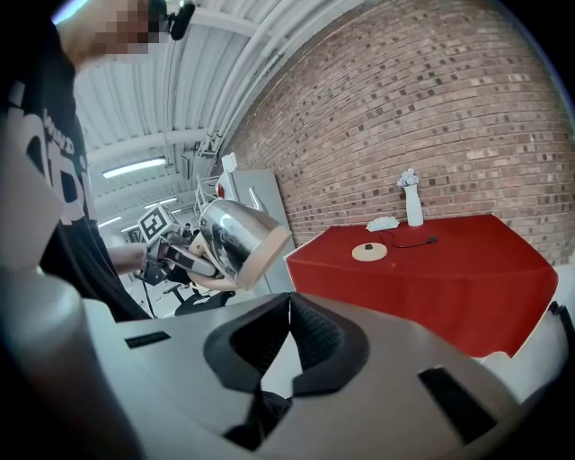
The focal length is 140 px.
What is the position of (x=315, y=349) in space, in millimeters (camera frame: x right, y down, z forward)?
(18, 80, 69)

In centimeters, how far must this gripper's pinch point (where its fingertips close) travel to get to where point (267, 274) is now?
134.4

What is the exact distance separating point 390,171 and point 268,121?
1440 mm

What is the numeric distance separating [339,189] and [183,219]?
5.09 meters

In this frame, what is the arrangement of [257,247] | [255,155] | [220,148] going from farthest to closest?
[220,148] > [255,155] > [257,247]

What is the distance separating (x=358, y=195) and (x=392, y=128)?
1.742 feet

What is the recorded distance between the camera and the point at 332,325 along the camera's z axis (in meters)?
0.06

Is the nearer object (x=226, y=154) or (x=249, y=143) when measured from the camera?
(x=249, y=143)

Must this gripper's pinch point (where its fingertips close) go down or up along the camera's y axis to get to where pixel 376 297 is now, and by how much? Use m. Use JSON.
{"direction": "down", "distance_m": 0.227}

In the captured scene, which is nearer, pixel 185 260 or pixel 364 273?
pixel 185 260

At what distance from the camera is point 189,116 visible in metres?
1.60

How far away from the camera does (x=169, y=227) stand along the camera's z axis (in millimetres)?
211

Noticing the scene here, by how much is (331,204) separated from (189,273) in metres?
1.14

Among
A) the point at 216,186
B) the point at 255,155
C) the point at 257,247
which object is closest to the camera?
the point at 257,247

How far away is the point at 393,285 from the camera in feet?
1.27

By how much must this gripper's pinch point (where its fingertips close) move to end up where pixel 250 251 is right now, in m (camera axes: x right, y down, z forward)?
(-0.053, -0.014, 0.102)

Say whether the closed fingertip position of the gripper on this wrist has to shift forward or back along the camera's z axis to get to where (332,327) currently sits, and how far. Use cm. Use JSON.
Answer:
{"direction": "back", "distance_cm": 4.4}

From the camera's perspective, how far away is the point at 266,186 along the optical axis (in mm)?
1443

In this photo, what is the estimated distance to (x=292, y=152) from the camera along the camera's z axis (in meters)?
1.30

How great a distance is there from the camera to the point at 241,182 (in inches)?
48.98

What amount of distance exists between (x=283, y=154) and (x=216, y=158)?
7.369 feet

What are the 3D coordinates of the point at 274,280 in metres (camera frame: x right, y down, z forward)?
(-0.150, 0.588, 1.410)

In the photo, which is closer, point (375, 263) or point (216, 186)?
point (375, 263)

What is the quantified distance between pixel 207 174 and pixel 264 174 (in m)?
2.97

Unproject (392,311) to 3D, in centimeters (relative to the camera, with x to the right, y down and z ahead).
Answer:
(40.3, 32.9, 39.9)

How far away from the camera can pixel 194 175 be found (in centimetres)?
320.4

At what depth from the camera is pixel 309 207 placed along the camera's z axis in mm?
1364
